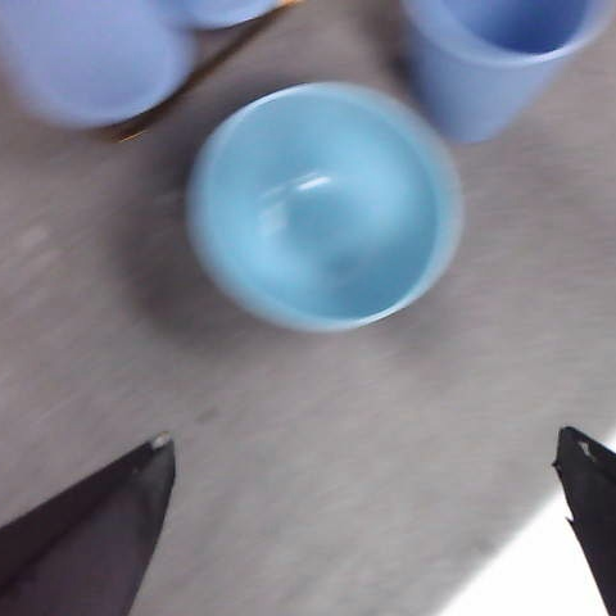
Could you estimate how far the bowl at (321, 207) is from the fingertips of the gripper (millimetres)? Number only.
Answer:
215
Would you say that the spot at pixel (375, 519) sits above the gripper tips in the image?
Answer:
no
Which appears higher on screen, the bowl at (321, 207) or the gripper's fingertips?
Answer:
the bowl at (321, 207)
